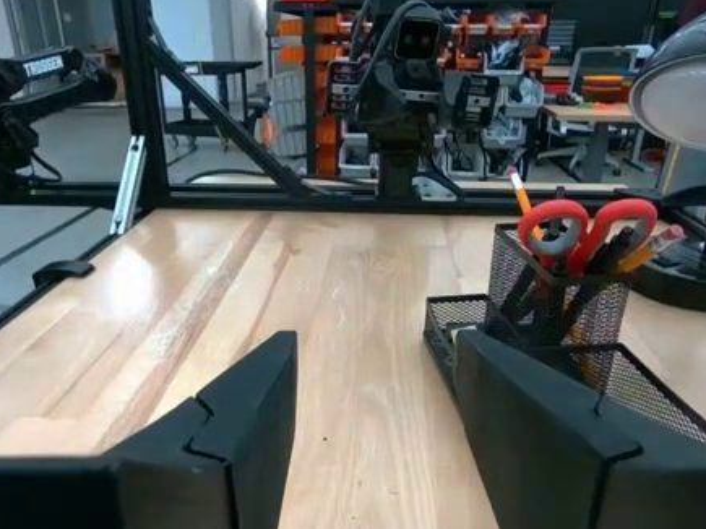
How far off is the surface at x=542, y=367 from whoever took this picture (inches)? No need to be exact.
About 3 in.
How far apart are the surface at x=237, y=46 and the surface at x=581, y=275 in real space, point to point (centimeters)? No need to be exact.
About 531 cm.
